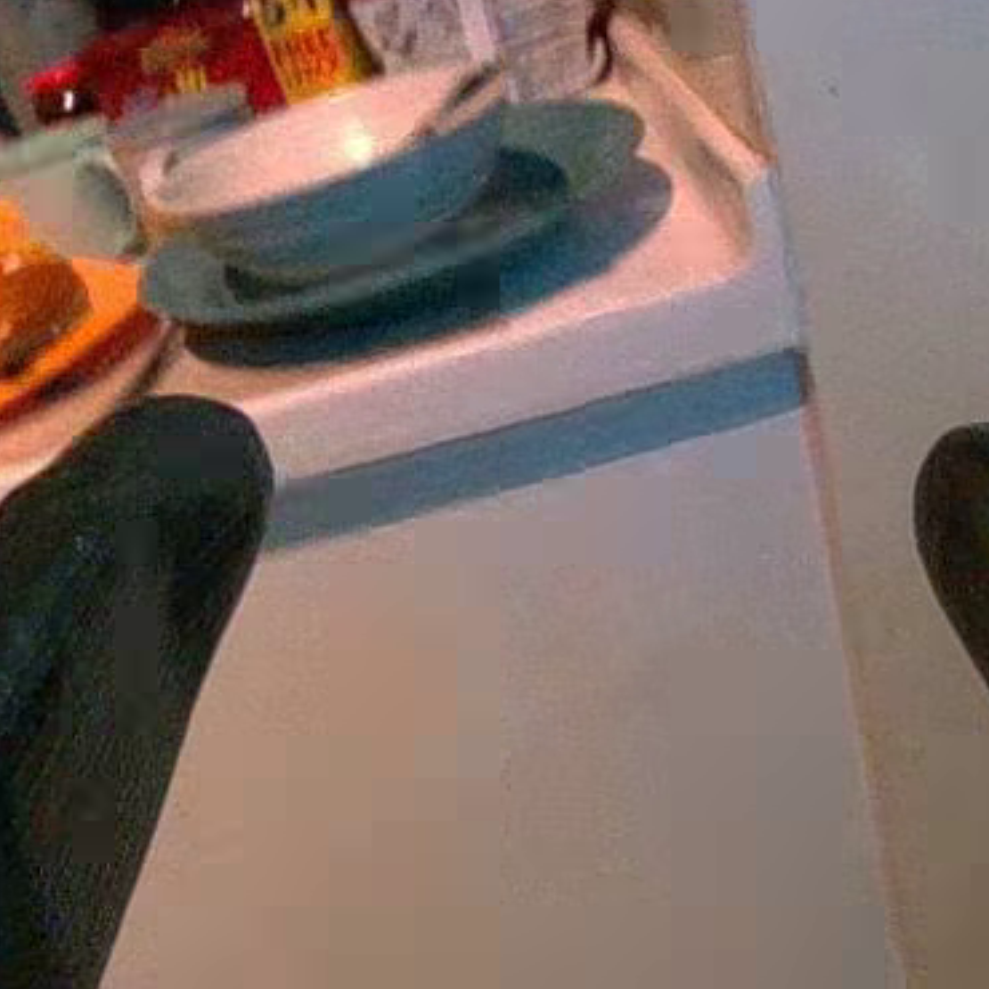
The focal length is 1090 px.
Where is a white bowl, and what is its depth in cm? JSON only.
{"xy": [324, 188], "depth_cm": 38.1}
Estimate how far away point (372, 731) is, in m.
0.48
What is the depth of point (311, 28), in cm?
68.3
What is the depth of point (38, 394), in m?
0.47
